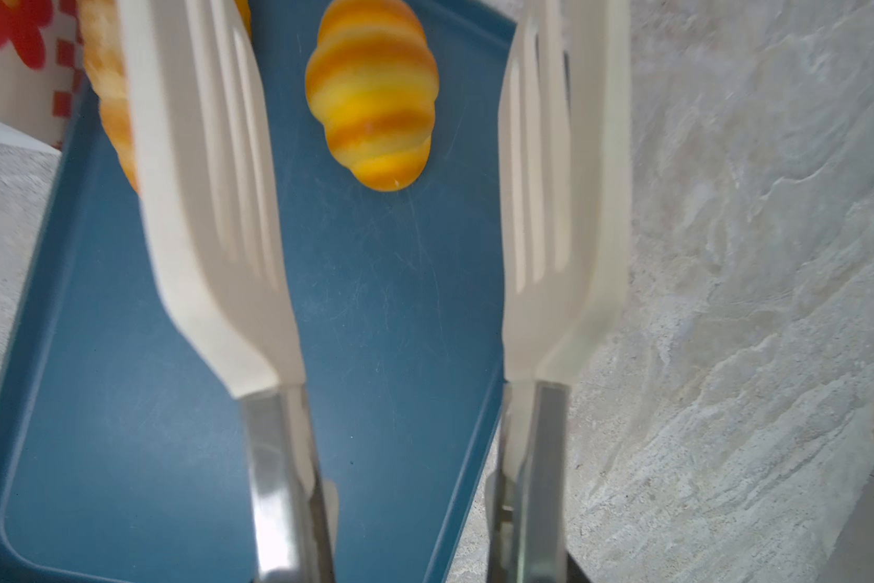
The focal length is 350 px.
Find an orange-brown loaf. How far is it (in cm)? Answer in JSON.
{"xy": [97, 3], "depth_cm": 14.6}
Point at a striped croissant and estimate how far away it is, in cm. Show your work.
Position in the image: (373, 69)
Edges: (305, 80), (436, 97)
Size in pixels = sqrt((436 - 305)^2 + (97 - 80)^2) = 132 px
True size: about 6.5 cm
Distance = focal length * true size / size in pixels = 350 * 6.5 / 132 = 17.2 cm
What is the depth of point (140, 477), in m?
0.204
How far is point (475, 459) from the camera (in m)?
0.239
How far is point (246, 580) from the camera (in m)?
0.221
